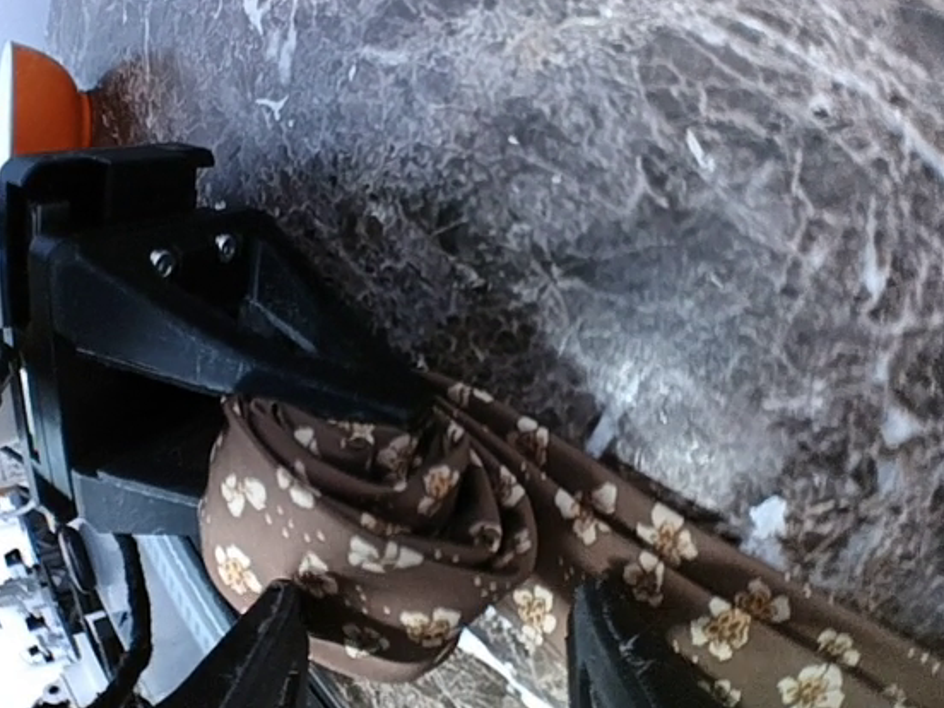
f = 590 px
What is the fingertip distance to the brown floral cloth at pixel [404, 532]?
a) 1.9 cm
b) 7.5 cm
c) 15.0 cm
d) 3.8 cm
a
